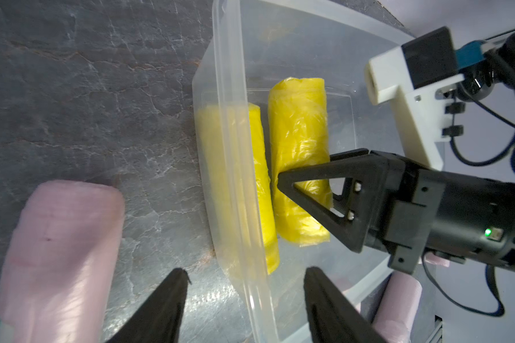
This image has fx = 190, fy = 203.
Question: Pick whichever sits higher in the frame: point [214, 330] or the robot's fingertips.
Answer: The robot's fingertips are higher in the frame.

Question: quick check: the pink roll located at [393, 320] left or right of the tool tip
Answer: The pink roll located at [393, 320]? right.

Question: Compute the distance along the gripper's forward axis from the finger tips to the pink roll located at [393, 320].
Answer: 11.8cm along the approach axis.

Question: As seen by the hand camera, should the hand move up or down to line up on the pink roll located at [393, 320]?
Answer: Down, toward the pink roll located at [393, 320].

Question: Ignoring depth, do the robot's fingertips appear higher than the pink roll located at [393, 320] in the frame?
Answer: Yes.

